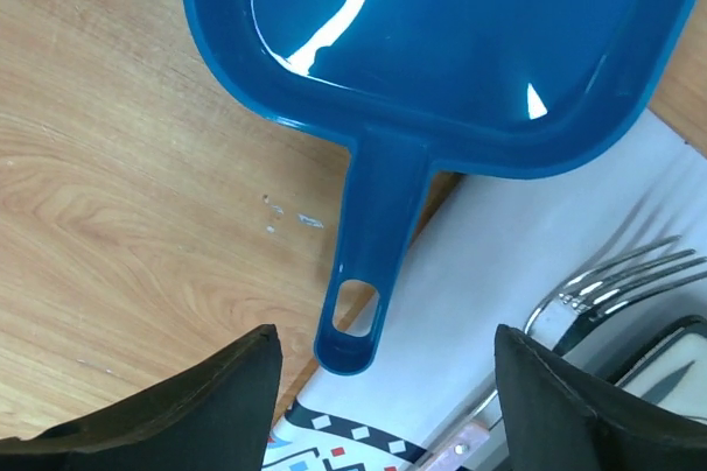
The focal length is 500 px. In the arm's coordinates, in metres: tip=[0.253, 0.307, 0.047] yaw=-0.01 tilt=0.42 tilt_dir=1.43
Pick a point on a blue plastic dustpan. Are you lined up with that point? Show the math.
Blue plastic dustpan: pixel (497, 88)
Spot straight below the gripper: (367, 323)
Offset right in the image ≈ 0.039 m
Offset up in the image ≈ 0.067 m
Image right, in the arm's axes = (cos(yaw), sin(yaw)) = (cos(-0.01), sin(-0.01)) = (1.000, -0.010)
Image up, in the arm's axes = (-sin(yaw), cos(yaw)) = (0.010, 1.000)
Move = offset right × image right + offset up × image up = 0.039 × (1.000, -0.010) + 0.067 × (0.010, 1.000) = (0.040, 0.067) m
Target = tip + move = (0.253, 0.307) + (0.040, 0.067) = (0.293, 0.374) m
Distance to move = √(0.040² + 0.067²) = 0.078 m
Lined up (within 0.02 m)? 0.078 ≥ 0.02, so no
